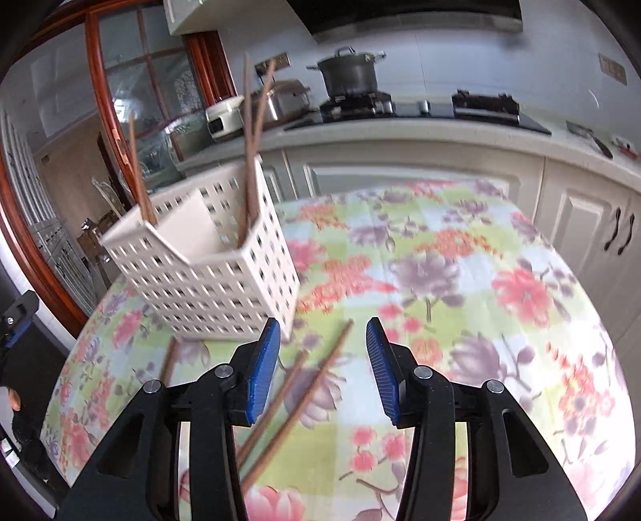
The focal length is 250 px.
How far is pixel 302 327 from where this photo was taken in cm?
23.6

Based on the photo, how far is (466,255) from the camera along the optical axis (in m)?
0.257

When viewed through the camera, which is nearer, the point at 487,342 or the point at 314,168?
the point at 487,342

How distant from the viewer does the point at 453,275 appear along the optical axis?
0.785ft

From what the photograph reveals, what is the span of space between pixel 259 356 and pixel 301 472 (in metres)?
0.121

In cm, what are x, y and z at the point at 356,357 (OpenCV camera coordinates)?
(2.9, 7.8, 19.8)

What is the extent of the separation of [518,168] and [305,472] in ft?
2.104

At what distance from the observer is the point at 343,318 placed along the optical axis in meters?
0.233

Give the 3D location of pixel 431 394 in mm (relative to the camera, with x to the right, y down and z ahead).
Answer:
(34, 40, 64)

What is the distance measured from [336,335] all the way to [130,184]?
140.0cm

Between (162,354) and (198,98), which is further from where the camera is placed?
(198,98)

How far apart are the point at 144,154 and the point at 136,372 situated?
1.381 m

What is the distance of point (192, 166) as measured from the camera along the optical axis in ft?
3.388

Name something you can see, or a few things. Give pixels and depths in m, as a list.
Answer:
- white perforated utensil caddy (224,281): 0.173 m

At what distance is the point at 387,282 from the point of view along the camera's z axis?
0.841ft

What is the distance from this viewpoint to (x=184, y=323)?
0.223 meters

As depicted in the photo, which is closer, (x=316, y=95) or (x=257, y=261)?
(x=257, y=261)

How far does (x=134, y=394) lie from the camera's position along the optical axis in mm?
196
